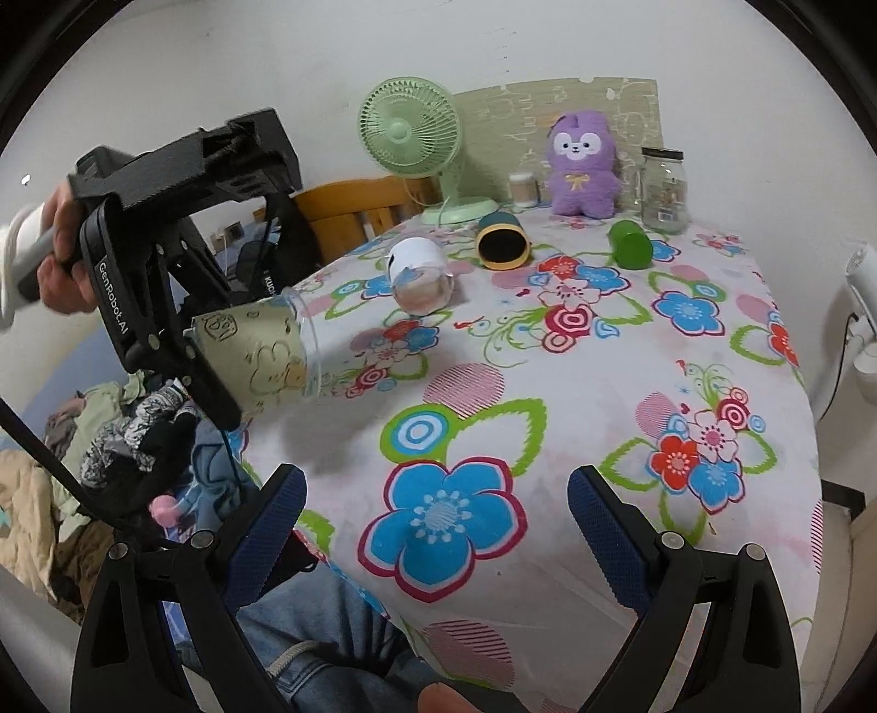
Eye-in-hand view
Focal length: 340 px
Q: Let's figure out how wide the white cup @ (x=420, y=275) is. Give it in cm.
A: 5.9
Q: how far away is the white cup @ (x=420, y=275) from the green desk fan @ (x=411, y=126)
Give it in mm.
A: 392
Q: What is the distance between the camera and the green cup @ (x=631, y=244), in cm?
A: 32.4
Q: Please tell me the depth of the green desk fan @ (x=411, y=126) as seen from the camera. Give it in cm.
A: 48.7
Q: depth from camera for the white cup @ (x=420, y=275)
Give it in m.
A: 0.313
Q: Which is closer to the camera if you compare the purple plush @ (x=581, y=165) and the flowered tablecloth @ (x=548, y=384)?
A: flowered tablecloth
